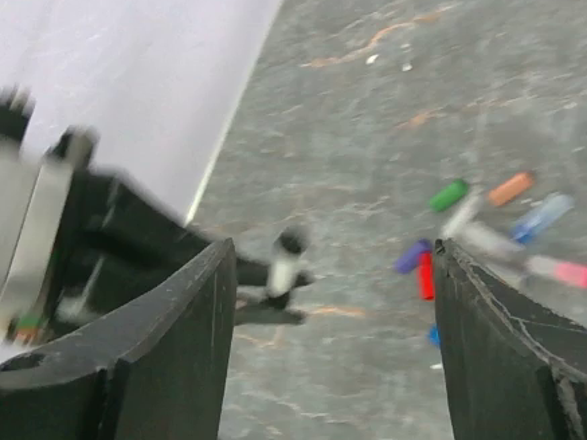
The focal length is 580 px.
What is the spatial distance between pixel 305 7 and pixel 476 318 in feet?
1.962

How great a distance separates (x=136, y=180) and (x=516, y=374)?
684 millimetres

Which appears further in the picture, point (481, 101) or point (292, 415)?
point (292, 415)

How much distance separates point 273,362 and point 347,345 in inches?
3.40

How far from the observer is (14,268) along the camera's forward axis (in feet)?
0.539

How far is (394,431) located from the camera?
0.418 m

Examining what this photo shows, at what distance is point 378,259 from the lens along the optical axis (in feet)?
1.540

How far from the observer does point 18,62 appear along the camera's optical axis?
608 millimetres

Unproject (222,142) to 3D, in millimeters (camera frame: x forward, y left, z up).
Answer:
(684, 81, 91)

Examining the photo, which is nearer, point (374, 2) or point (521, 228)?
point (521, 228)

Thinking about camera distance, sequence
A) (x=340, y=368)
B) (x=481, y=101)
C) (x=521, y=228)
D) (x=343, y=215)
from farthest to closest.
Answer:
(x=343, y=215), (x=340, y=368), (x=481, y=101), (x=521, y=228)

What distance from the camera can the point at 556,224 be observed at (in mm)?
367

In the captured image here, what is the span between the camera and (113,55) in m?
0.663

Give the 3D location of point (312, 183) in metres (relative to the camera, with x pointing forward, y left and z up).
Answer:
(0.552, -0.019, 0.036)

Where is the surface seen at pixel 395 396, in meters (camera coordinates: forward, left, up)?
(0.425, -0.075, -0.128)

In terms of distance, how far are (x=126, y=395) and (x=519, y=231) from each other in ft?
1.145

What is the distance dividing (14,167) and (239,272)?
0.381ft

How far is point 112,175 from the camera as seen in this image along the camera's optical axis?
0.219m

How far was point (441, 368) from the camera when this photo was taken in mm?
404

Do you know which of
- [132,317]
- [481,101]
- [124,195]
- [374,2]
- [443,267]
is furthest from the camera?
[374,2]

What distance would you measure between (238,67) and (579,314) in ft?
1.601

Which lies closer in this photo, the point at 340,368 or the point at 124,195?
the point at 124,195

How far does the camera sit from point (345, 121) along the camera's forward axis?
54.2 cm
